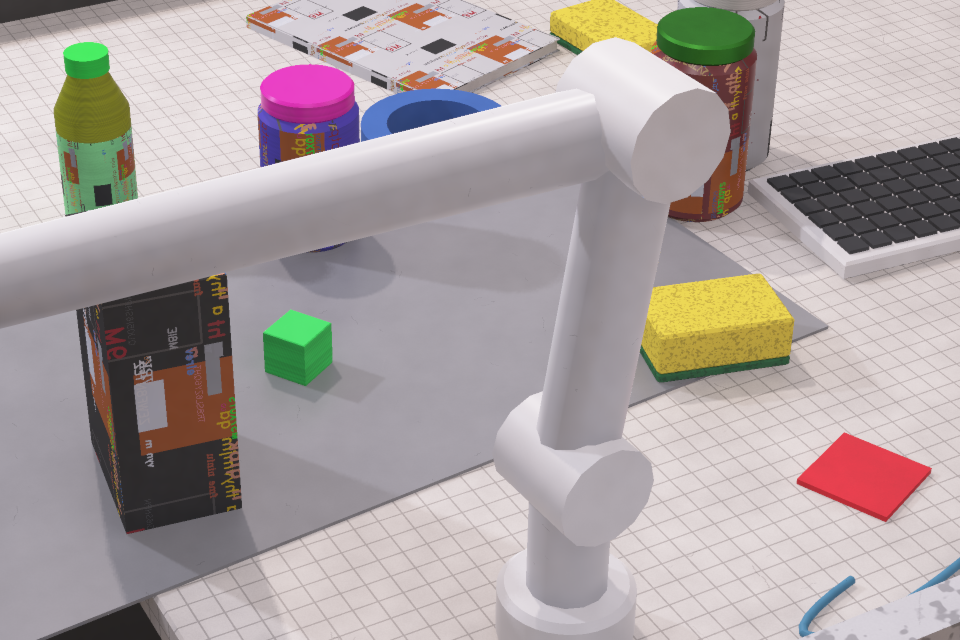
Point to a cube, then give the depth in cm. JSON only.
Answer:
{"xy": [297, 347], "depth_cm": 124.6}

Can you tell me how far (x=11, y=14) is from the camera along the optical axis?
1708 millimetres

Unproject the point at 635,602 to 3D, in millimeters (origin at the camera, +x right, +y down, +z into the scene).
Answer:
(82, 149, 1054)

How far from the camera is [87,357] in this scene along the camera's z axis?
3.763ft

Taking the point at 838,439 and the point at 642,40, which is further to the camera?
the point at 642,40

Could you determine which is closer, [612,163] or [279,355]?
[612,163]

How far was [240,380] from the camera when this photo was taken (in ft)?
4.15

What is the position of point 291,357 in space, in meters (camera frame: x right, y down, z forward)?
(-0.119, 0.024, 1.253)

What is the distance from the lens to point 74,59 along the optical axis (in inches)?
52.45

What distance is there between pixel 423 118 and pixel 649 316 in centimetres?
35.3

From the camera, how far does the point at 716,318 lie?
49.88 inches

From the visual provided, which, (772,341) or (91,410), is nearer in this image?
(91,410)

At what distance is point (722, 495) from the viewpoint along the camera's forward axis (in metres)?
1.18

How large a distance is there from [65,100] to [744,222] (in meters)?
0.49

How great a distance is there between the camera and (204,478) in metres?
1.13

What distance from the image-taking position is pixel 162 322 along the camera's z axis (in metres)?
1.07

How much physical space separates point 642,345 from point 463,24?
49.9cm

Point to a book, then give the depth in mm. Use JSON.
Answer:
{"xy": [407, 40], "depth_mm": 1664}

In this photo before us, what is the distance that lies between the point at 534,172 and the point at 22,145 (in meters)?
0.72
